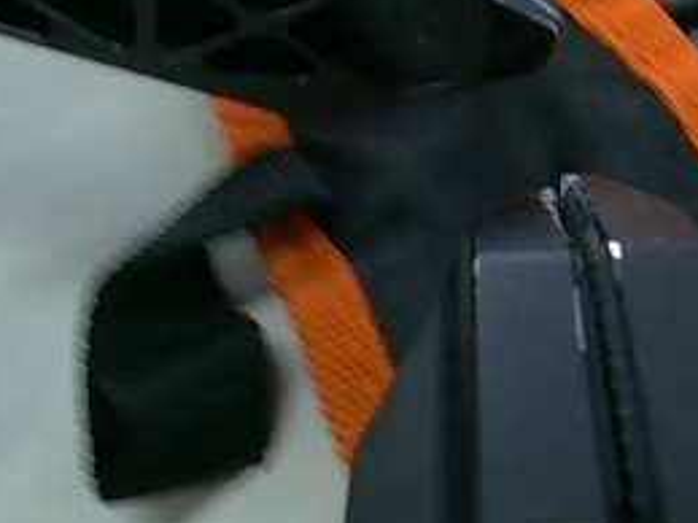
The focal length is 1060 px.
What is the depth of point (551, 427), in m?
0.062
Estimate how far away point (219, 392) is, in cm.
12.4
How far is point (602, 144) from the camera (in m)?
0.145
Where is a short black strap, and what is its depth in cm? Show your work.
Location: (176, 365)
Opposite edges: (152, 491), (225, 179)
Size in the image = sqrt((225 - 152)^2 + (491 - 179)^2) = 320 px
Actual size ≈ 4.0 cm
Distance from the camera = focal length * actual size / size in the image = 1060 * 4.0 / 320 = 13.2 cm
